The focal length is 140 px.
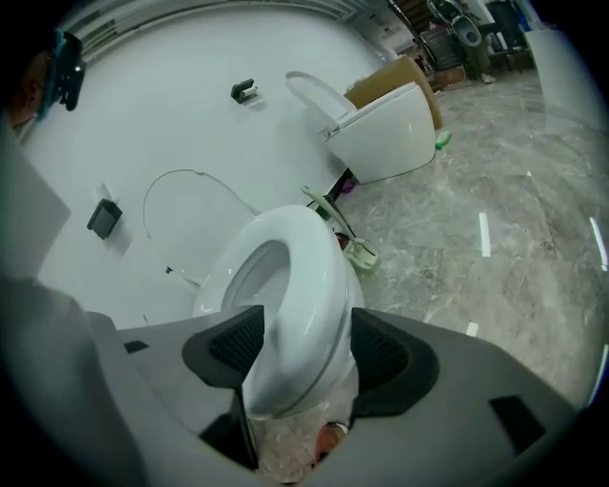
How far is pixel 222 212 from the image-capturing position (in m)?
0.471

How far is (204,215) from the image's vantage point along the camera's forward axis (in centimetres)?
44.8

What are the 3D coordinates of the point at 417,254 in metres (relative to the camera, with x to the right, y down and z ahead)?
(0.408, 0.058, 0.445)

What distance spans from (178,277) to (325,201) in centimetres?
85.9

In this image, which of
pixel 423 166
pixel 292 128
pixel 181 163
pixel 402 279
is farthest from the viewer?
pixel 292 128

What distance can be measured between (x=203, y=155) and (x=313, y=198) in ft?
2.483

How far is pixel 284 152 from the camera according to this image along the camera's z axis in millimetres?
929

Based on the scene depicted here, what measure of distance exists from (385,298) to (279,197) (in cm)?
82.2

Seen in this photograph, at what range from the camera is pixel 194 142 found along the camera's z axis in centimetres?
62.0

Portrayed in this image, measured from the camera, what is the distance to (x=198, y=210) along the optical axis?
44.2 cm

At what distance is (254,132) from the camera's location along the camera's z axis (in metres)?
0.802

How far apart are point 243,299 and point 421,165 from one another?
112.7 cm

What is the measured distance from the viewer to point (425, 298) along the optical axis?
0.340 m

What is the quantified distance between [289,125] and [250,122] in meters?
0.301

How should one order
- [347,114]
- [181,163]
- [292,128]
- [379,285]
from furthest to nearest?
[292,128]
[347,114]
[181,163]
[379,285]

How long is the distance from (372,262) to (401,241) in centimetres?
16.4

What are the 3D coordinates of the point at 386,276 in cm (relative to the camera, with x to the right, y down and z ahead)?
(30.3, 14.1, 48.2)

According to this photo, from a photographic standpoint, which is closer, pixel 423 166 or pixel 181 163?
pixel 181 163

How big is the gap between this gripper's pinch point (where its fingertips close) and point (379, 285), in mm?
481

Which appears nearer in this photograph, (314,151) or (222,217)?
(222,217)

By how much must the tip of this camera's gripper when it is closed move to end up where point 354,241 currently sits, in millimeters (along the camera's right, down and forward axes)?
(190, -43, 411)

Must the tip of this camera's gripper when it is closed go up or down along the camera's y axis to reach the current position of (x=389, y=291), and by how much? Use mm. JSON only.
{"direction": "down", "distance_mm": 130}

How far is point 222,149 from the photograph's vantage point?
71.3 centimetres

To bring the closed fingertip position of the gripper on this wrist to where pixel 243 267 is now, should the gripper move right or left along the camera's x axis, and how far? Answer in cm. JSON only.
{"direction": "left", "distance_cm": 16.5}

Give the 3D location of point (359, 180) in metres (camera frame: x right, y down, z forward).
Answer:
(0.419, -0.450, 1.030)

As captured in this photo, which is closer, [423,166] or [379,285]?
[379,285]

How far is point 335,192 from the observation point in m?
1.180
